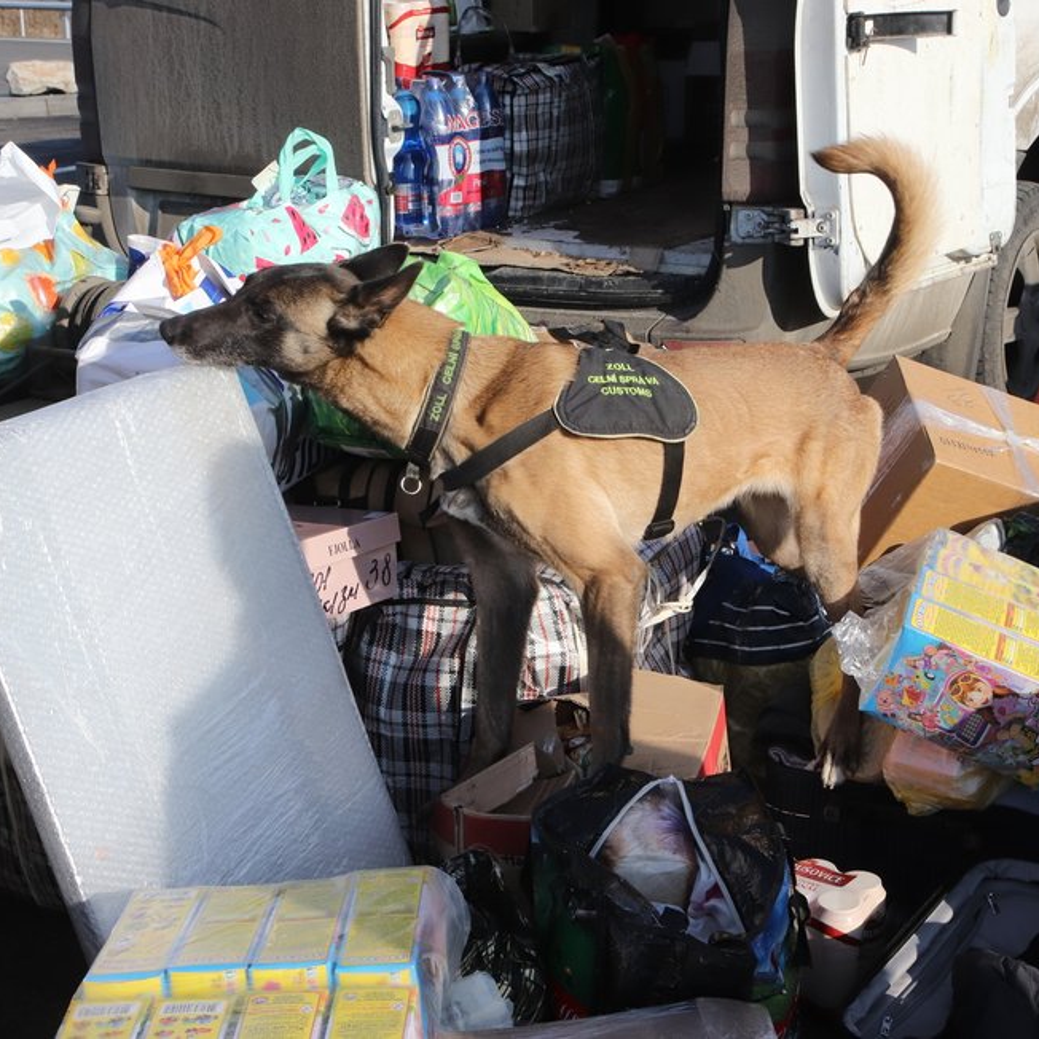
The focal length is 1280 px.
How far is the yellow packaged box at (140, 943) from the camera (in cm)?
212.5
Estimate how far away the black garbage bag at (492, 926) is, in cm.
245.1
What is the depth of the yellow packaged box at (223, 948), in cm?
210.7
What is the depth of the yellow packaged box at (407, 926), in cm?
214.1
